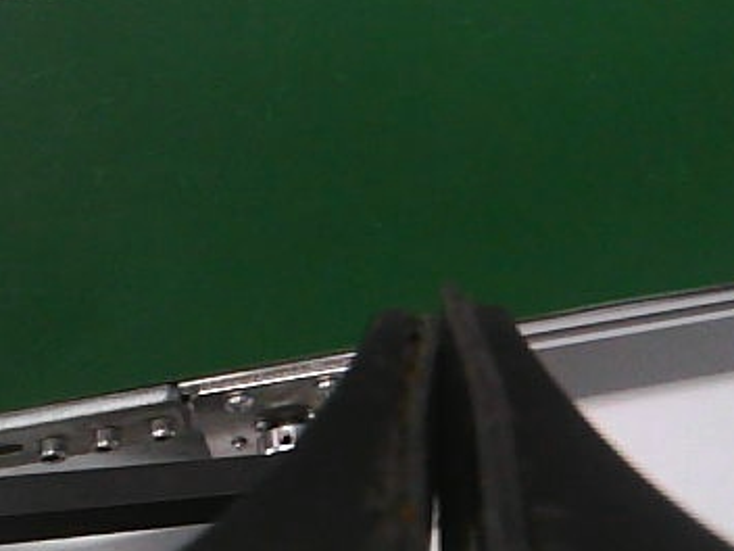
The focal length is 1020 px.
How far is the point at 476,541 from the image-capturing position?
3.10 inches

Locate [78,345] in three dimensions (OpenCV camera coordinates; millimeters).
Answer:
(-80, 19, 296)

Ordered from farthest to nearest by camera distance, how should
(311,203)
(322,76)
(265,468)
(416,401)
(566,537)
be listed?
(322,76) → (311,203) → (265,468) → (416,401) → (566,537)

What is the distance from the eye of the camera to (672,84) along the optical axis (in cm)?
33.0

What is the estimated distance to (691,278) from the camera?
29.9 centimetres

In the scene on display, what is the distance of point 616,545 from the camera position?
0.213 feet

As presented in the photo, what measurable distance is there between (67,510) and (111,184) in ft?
0.31

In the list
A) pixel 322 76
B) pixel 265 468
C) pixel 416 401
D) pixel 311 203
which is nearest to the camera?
pixel 416 401

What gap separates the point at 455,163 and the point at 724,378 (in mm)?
128

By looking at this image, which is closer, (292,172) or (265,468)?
(265,468)

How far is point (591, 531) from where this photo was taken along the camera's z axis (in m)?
0.07

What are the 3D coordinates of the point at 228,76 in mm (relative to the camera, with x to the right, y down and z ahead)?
(-46, -66, 337)

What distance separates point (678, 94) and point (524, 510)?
0.28 metres

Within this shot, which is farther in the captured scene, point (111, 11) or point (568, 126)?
point (111, 11)

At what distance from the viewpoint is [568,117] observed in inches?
12.81

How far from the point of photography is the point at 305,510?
7.0cm

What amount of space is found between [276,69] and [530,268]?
4.29 inches

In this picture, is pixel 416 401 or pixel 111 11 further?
pixel 111 11

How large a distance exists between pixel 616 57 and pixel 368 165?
3.69 inches

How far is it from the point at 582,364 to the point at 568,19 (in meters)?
0.12

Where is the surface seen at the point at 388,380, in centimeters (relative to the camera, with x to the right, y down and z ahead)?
(0.2, 0.9, 9.0)

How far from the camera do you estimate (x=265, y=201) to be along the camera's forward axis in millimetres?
315

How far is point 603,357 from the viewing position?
1.200 ft
